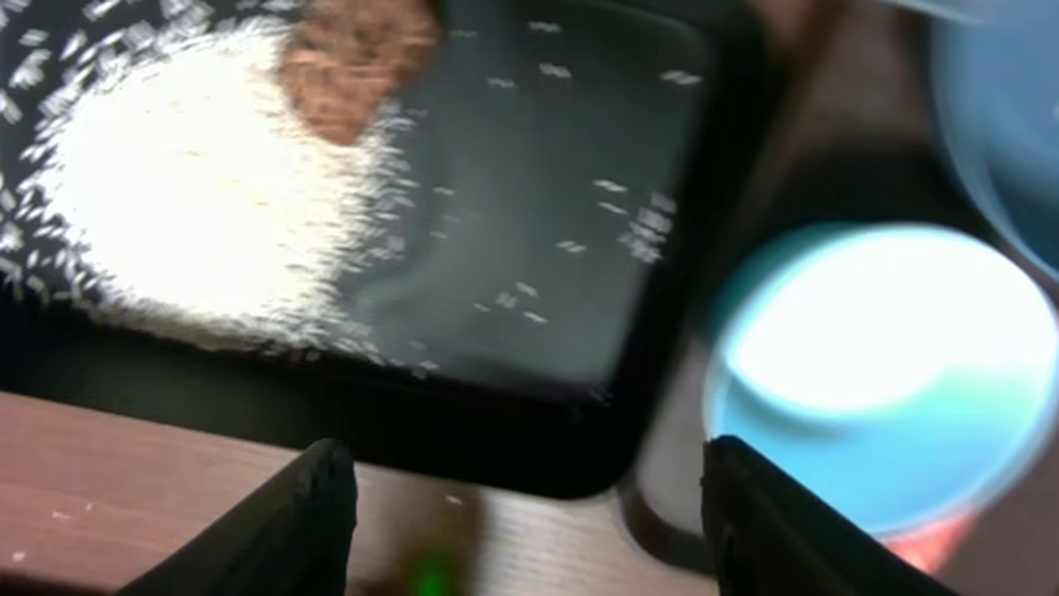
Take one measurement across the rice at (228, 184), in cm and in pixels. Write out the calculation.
Physical size ≈ 12.3 cm
Opposite edges: (42, 138), (372, 220)
Size in the image = √((372 - 42)² + (220 - 138)²) = 340 px
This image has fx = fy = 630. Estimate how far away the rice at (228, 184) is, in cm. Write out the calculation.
Depth = focal length · physical size / size in the image = 630 · 12.3 / 340 = 22.8 cm
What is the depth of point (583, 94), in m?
0.228
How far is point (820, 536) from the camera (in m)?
0.064
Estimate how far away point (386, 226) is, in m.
0.242
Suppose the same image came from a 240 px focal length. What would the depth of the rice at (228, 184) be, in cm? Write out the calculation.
Depth = focal length · physical size / size in the image = 240 · 12.3 / 340 = 8.7 cm
